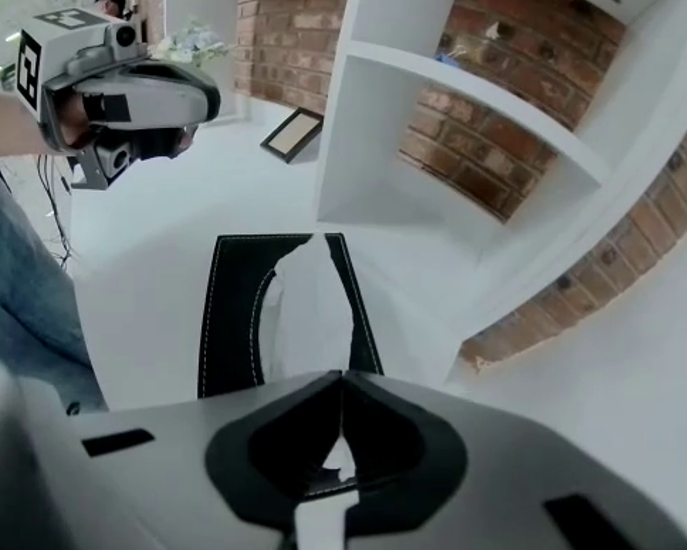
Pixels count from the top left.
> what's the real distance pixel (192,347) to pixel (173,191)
~322 millimetres.
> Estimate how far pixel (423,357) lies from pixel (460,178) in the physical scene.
~384 millimetres.
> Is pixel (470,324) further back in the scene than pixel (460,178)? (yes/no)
No.
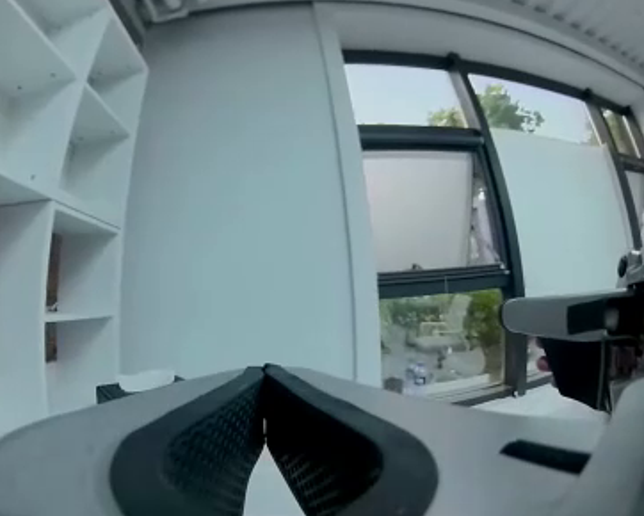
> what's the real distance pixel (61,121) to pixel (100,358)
~644 millimetres.
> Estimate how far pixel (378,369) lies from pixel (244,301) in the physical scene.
~561 millimetres.
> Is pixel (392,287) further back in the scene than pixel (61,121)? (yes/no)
Yes.
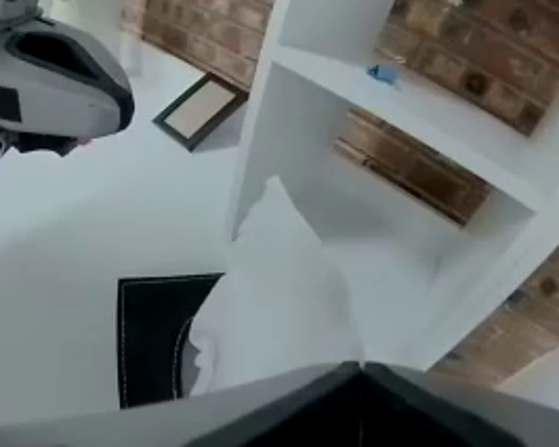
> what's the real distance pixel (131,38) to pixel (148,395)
~822 millimetres.
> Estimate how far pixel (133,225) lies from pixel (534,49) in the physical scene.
~602 millimetres.
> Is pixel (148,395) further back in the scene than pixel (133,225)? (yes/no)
No.
